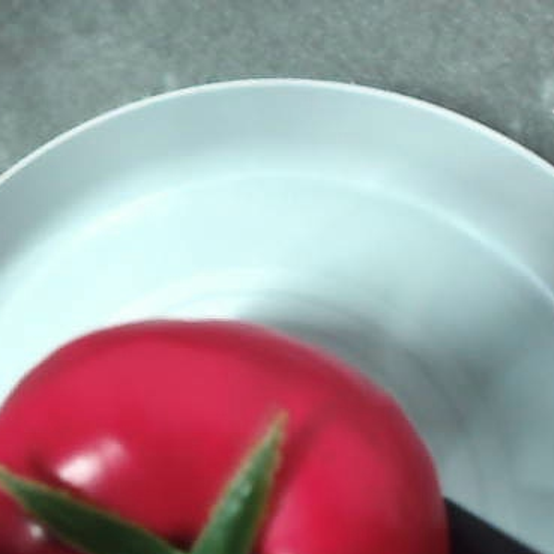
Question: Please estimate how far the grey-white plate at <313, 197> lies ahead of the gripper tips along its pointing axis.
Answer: For the fingertips to be even with the grey-white plate at <313, 197>, the arm must advance 5.3 cm.

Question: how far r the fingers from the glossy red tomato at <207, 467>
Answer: Distance from the claw tips to the glossy red tomato at <207, 467> is estimated at 3.2 cm.

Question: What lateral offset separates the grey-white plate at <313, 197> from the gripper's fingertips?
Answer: To line the gripper up with the grey-white plate at <313, 197>, it needs to move 2.4 cm to the right.

